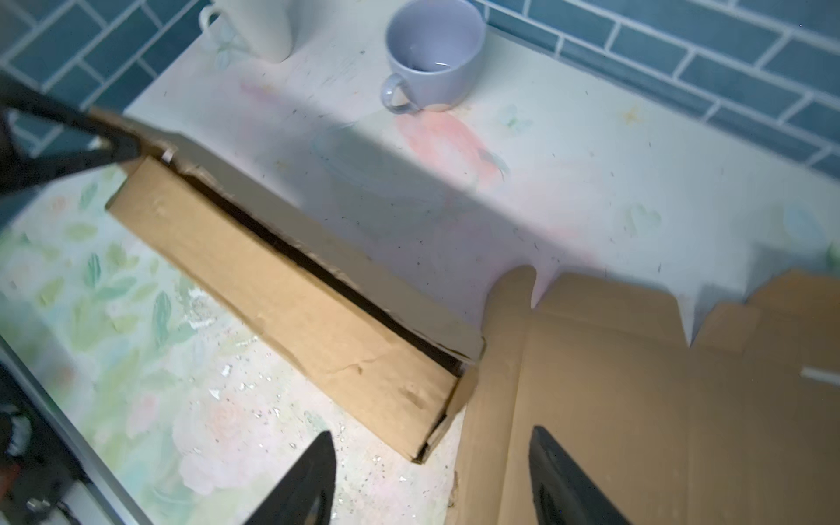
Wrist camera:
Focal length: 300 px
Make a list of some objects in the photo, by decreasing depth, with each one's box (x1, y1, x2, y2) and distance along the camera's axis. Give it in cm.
white mug: [199, 0, 293, 63], 41.1 cm
light purple mug: [381, 0, 486, 114], 40.8 cm
flattened cardboard box: [447, 268, 840, 525], 28.0 cm
flattened cardboard box: [108, 157, 483, 462], 16.0 cm

